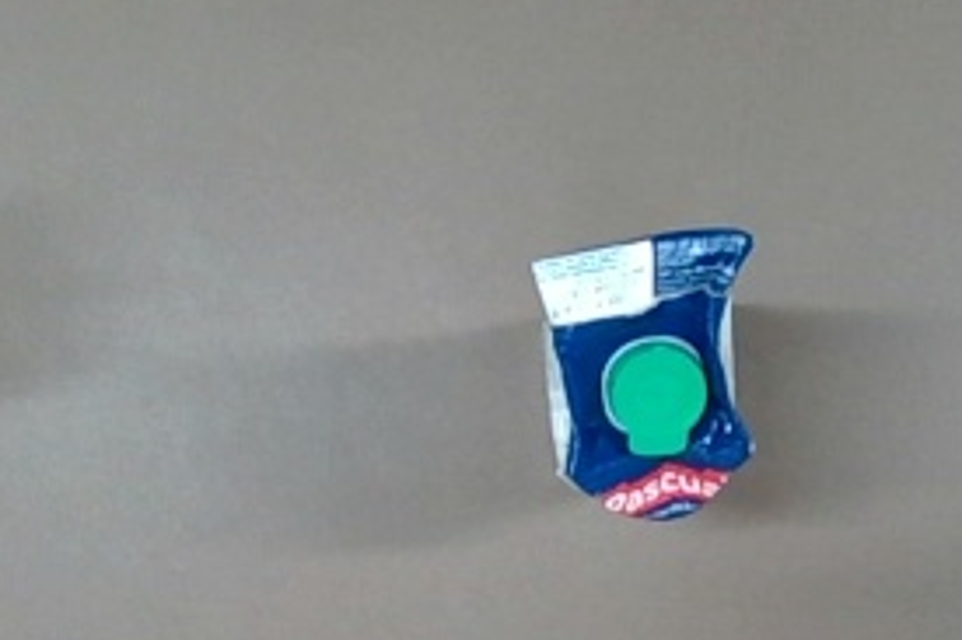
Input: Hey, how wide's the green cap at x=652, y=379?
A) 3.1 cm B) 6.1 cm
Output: A
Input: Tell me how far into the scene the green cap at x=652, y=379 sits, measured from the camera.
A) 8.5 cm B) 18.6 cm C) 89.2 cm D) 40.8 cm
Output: D
